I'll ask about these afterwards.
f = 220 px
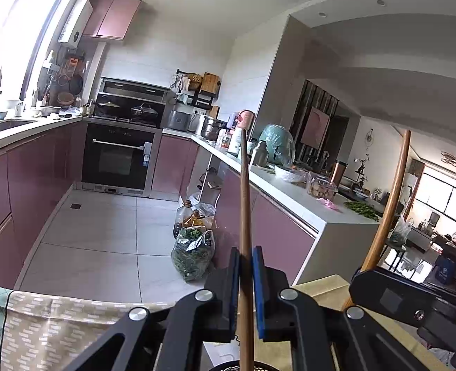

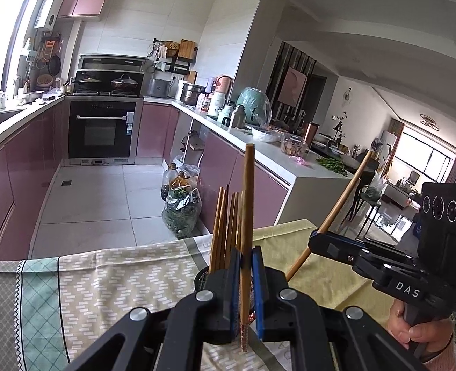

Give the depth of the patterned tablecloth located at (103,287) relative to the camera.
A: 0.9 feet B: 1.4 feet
A
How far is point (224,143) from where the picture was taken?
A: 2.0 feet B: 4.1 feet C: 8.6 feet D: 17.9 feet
B
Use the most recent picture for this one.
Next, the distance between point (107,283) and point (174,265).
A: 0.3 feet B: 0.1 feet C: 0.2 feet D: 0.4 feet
D
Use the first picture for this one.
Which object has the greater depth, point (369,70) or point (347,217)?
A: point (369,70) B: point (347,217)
A
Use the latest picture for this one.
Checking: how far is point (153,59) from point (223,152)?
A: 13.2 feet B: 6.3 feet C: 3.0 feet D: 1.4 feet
B
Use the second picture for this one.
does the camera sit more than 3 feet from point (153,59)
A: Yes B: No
A
